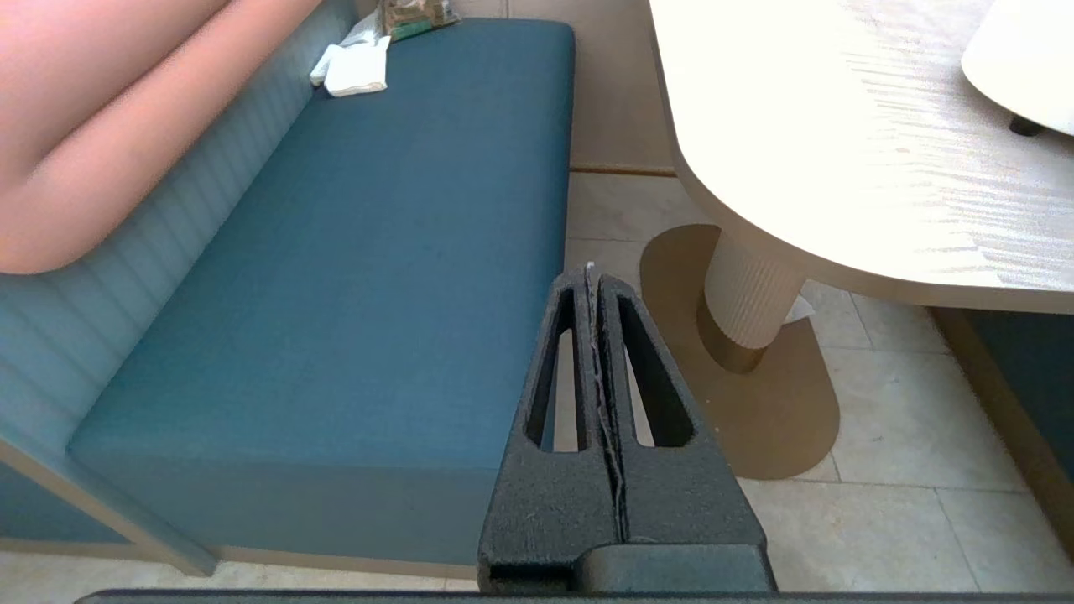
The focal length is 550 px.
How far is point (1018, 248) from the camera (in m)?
0.36
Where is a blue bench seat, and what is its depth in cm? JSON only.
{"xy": [377, 252], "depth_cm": 79.1}
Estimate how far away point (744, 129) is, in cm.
45.9
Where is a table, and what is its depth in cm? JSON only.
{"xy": [838, 126], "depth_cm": 46.7}
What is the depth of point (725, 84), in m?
0.51
